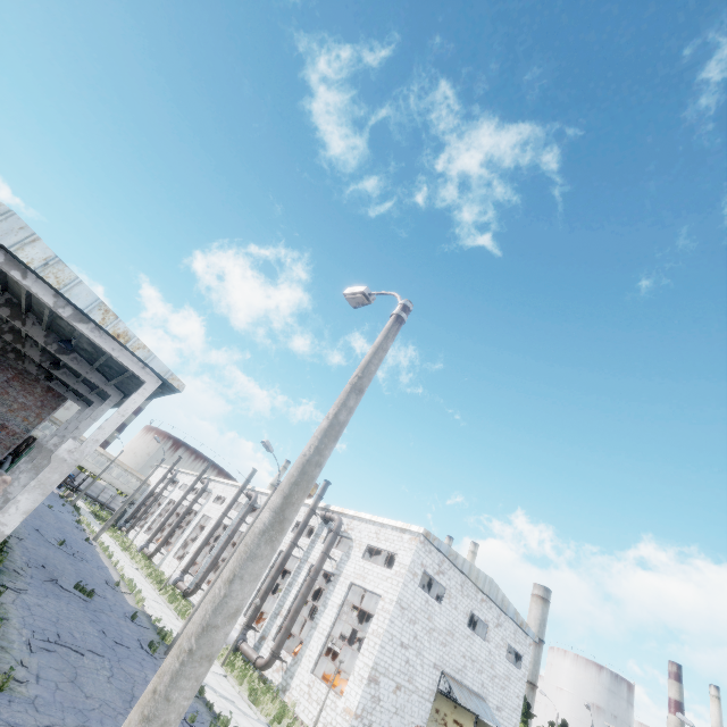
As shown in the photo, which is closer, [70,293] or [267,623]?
[70,293]

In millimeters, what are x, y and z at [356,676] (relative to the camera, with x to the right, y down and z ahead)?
(-396, 16802, 19516)

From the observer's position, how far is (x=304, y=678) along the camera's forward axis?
21.2m

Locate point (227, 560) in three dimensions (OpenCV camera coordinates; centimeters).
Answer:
(-701, 1018, 1878)

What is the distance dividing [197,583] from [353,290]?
3488 cm

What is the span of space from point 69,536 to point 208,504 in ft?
53.3

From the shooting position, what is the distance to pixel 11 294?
53.5 ft

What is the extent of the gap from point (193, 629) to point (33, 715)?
29.7 ft

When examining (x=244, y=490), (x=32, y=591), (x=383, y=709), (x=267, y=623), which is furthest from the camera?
(x=244, y=490)

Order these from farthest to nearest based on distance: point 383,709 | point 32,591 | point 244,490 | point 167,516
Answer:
1. point 167,516
2. point 244,490
3. point 383,709
4. point 32,591

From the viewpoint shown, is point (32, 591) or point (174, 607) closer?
point (32, 591)

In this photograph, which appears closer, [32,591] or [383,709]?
[32,591]

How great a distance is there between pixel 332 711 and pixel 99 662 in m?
12.8

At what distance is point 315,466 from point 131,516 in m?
64.9

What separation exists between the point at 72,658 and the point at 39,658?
4.59 feet

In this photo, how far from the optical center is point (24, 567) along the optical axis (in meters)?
16.2

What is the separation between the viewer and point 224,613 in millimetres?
3543

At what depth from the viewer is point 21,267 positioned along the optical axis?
1119cm

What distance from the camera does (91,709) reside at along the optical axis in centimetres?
952

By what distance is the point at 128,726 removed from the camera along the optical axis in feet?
10.1

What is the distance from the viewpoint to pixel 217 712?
45.2ft

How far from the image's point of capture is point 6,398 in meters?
25.4

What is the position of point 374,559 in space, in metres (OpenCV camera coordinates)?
(1.13, 20.50, 38.03)
